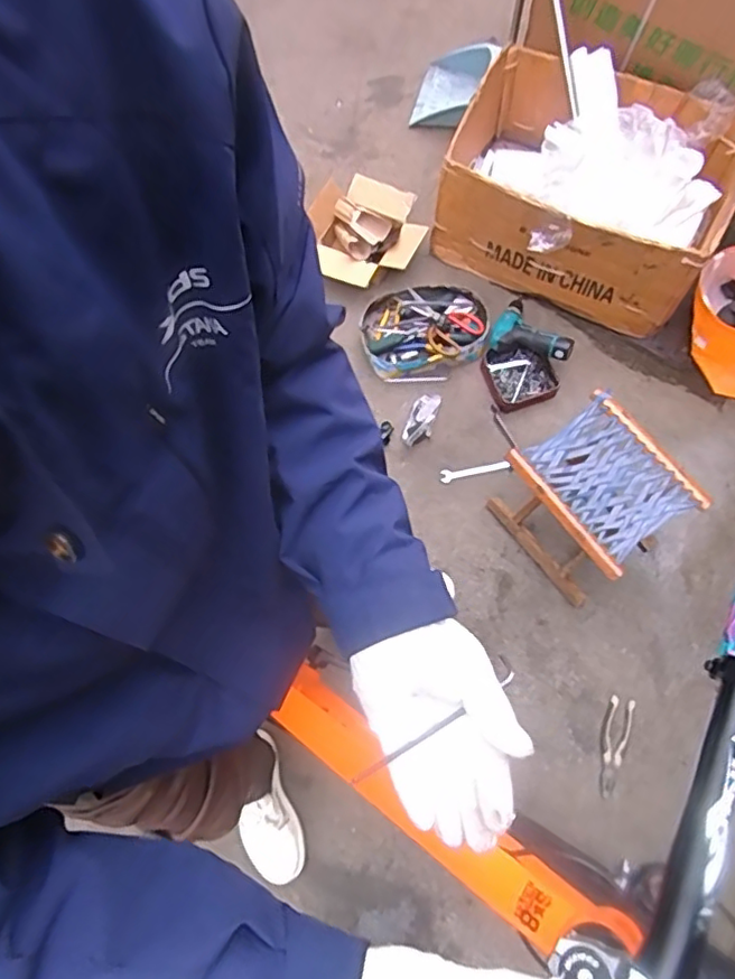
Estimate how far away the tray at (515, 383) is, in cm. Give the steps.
Edge pixels: (486, 386), (551, 364)
Real size across the view ~ 17.3 cm
Size in pixels = sqrt((551 - 486)**2 + (386 - 364)**2) = 69 px
Focal length ~ 640 px
Distance from the camera = focal length * real size / size in pixels = 640 * 17.3 / 69 = 160.5 cm
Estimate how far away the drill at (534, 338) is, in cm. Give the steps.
Edge pixels: (490, 330), (574, 342)
Real size across the view ~ 21.4 cm
Size in pixels = sqrt((574 - 490)**2 + (342 - 330)**2) = 85 px
Distance from the camera = focal length * real size / size in pixels = 640 * 21.4 / 85 = 161.1 cm
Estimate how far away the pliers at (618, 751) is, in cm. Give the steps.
Edge pixels: (629, 699), (604, 798)
Real size across the view ~ 21.0 cm
Size in pixels = sqrt((629 - 604)**2 + (798 - 699)**2) = 102 px
Distance from the camera = focal length * real size / size in pixels = 640 * 21.0 / 102 = 131.8 cm
